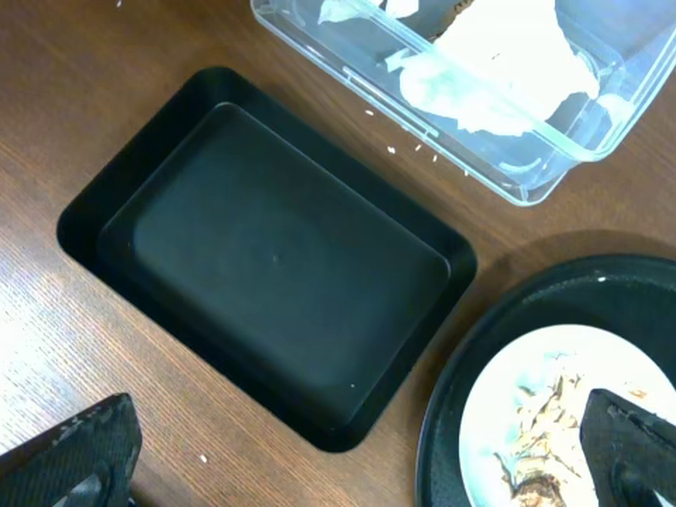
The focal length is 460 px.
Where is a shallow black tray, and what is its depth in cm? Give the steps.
Position in the image: (299, 273)
Edge pixels: (128, 145), (415, 361)
Apparent size = sqrt((415 - 128)^2 + (361 - 145)^2) = 359 px
Actual size ≈ 27.8 cm
Distance = focal length * actual size / apparent size = 460 * 27.8 / 359 = 35.6 cm
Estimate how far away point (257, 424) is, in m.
0.347
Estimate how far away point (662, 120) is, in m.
0.439
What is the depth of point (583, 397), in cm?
36.4
